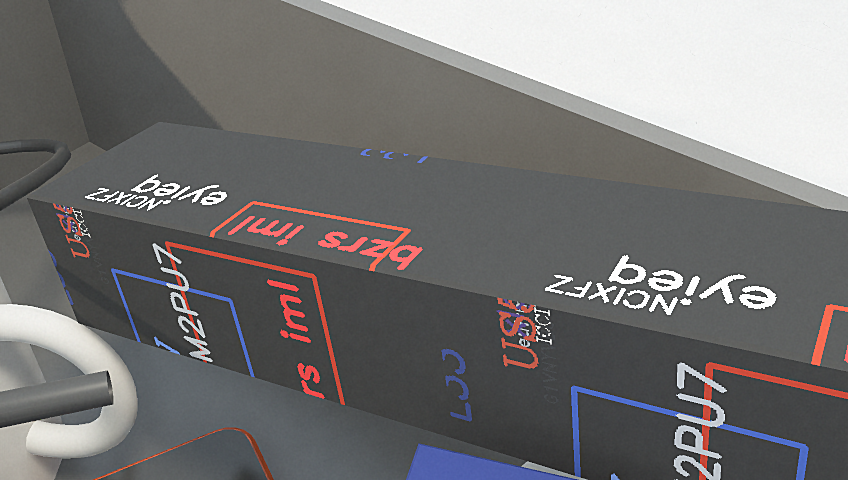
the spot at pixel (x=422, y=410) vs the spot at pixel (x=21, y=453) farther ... The spot at pixel (x=21, y=453).
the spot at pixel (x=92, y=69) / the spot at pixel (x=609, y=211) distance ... 11.3 inches.
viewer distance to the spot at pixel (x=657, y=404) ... 5.6 inches.
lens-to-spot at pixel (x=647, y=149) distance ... 8.7 inches.
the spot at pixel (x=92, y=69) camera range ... 14.8 inches.
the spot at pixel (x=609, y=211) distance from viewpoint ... 6.6 inches.
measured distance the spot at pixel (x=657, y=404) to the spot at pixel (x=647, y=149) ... 3.8 inches.
